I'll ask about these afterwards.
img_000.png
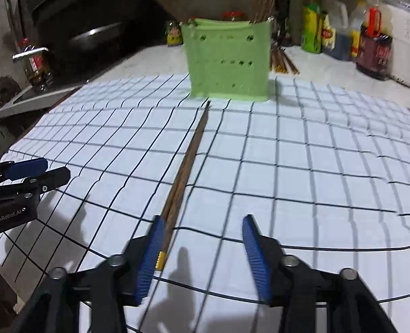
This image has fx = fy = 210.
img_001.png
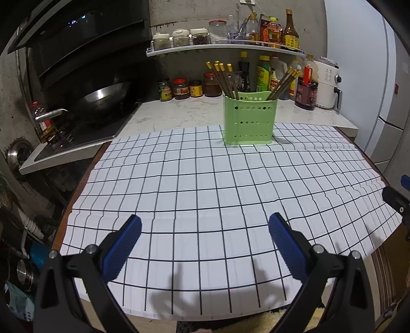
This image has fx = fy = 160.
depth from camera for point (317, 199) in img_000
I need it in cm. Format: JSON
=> {"estimate_cm": 17.8}
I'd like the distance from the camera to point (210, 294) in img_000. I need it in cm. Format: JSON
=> {"estimate_cm": 13.1}
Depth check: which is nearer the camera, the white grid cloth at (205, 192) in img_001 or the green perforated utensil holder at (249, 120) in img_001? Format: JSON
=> {"estimate": "white grid cloth"}
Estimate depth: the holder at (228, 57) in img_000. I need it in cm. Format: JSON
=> {"estimate_cm": 28.6}
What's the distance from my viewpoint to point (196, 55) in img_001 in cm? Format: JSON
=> {"estimate_cm": 66.8}
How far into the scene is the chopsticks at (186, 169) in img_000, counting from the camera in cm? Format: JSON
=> {"estimate_cm": 22.3}
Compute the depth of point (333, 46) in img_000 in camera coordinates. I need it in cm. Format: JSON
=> {"estimate_cm": 52.7}
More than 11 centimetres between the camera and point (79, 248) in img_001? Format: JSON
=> {"estimate": true}
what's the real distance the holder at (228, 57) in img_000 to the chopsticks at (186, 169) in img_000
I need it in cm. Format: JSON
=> {"estimate_cm": 19.0}
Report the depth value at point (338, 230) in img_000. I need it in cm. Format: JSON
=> {"estimate_cm": 15.0}
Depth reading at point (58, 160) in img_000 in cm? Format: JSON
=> {"estimate_cm": 26.5}
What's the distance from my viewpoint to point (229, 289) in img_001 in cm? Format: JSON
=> {"estimate_cm": 17.5}
